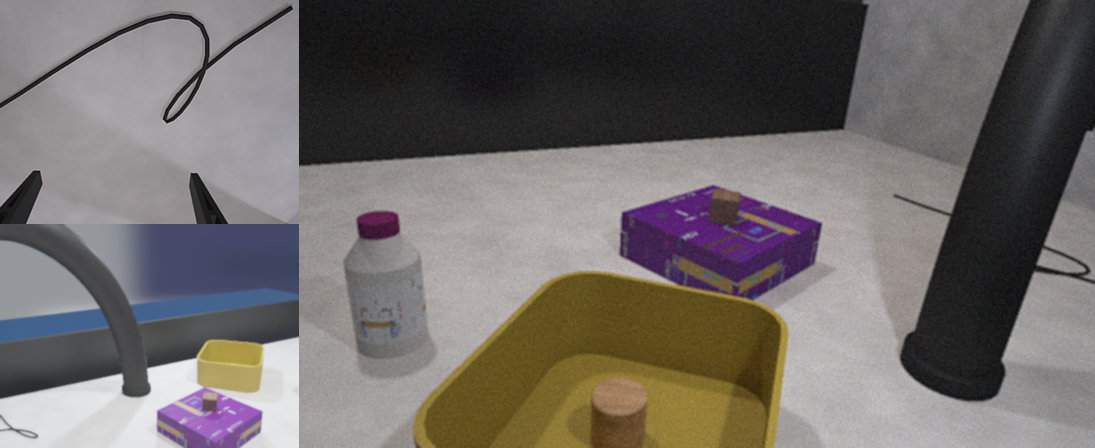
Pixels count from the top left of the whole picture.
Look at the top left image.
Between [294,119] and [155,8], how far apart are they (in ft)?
0.72

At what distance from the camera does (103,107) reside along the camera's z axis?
0.32 m

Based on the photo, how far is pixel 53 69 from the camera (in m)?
0.28

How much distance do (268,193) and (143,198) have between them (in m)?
0.18

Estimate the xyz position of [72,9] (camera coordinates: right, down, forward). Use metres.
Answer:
(-0.077, -0.104, 0.261)

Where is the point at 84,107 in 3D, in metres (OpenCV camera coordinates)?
(-0.078, -0.005, 0.314)

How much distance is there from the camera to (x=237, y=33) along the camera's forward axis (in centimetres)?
28.3

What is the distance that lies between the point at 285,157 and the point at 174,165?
0.15 metres

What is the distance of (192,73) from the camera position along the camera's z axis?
30.2 cm

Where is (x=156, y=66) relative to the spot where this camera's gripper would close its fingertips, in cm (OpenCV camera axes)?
(2.4, -8.2, 17.1)

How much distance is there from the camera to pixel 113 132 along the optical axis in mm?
332

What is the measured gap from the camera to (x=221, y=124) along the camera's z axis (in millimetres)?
336

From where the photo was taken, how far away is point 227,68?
30.1 cm

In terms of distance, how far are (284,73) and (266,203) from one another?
8.26 inches

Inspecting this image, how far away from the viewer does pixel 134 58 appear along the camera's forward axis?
28.9cm

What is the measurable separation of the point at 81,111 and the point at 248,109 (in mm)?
203

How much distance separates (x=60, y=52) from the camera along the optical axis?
0.28 meters

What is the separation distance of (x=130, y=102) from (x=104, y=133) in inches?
2.11

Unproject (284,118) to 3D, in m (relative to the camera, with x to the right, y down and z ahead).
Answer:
(0.168, 0.008, 0.337)
